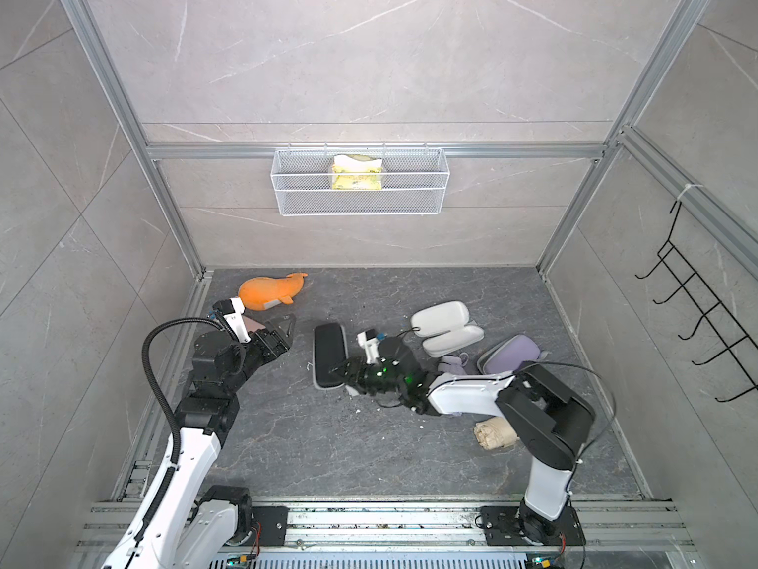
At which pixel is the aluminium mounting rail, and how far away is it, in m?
(604, 527), 0.767 m
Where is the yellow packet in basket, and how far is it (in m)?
(350, 171), 0.888 m
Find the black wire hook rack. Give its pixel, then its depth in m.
(710, 311), 0.689 m
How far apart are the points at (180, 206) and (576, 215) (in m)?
1.183
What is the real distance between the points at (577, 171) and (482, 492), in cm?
87.0
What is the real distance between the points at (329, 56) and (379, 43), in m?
0.109
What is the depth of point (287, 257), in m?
1.243
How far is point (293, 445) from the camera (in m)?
0.861
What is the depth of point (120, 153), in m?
0.874
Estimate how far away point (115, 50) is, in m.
0.776
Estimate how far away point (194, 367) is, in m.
0.554
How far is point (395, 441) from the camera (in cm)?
86.7
